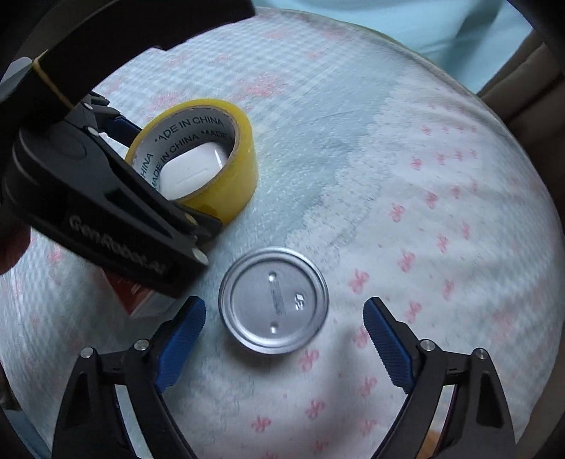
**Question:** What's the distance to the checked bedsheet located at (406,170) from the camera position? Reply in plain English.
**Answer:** Its depth is about 15.5 cm.

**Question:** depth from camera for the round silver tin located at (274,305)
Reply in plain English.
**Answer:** Its depth is about 9.7 cm.

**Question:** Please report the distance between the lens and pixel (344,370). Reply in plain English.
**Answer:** Maybe 11.9 cm.

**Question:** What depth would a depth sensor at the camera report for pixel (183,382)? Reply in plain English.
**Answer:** 11.5 cm, roughly.

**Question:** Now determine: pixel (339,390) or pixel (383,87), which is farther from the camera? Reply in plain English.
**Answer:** I think pixel (383,87).

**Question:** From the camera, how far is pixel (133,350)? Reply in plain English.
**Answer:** Its depth is about 6.3 cm.

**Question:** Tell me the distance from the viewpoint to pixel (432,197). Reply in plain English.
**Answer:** Roughly 14.9 cm.

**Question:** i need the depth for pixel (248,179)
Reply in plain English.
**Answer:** 13.2 cm.

